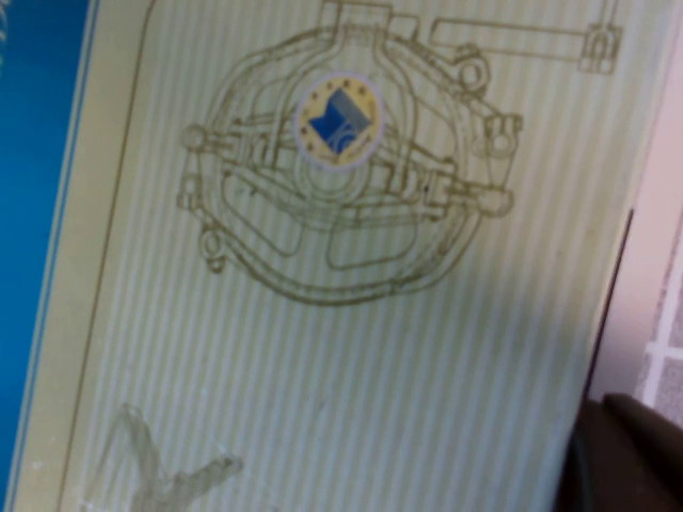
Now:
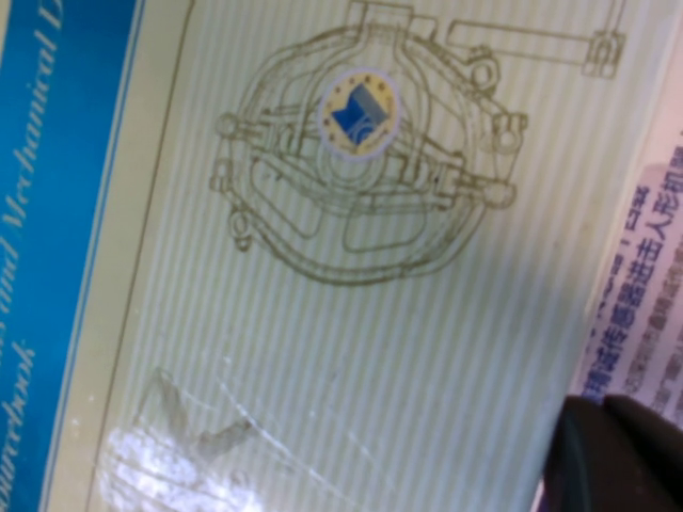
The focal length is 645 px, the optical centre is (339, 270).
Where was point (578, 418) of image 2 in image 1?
on the gripper
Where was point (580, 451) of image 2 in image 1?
on the gripper
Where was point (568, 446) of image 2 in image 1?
on the gripper
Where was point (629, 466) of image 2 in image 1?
on the gripper
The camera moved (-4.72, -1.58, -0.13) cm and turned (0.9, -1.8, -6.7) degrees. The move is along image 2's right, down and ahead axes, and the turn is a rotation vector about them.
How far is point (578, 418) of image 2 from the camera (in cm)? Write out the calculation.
In image 1: it moves with the camera, so can't triangulate
Depth ≈ 10.5 cm
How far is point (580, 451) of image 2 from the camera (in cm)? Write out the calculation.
In image 1: it moves with the camera, so can't triangulate
Depth ≈ 9.8 cm
